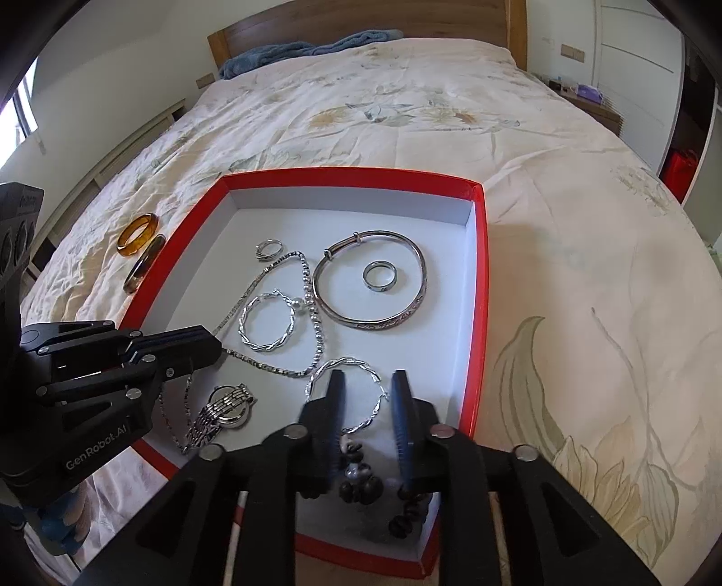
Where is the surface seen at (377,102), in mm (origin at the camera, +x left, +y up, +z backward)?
(-15, 340, -370)

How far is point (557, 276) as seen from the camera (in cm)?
13.7

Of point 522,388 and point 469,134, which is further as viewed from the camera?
point 469,134

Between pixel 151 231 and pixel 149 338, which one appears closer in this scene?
pixel 149 338

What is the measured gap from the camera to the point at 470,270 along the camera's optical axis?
0.149 metres

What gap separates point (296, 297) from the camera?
167mm

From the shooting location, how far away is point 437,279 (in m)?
0.160

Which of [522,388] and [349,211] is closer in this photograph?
[522,388]

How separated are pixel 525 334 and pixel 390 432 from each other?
84 millimetres

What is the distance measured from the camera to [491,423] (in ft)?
0.360

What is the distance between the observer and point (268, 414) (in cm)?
13.1

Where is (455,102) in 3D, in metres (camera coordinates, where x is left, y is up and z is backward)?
(-0.142, 0.329, -0.342)

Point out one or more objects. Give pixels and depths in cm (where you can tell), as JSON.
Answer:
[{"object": "bead bracelet", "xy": [361, 482]}, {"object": "watch", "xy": [228, 406], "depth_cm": 13.1}]

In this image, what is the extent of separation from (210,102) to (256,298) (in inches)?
54.27

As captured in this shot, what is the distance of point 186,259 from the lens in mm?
180

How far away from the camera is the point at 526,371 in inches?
4.60

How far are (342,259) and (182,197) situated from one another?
0.290 meters

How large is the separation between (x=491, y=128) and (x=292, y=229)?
0.264 meters
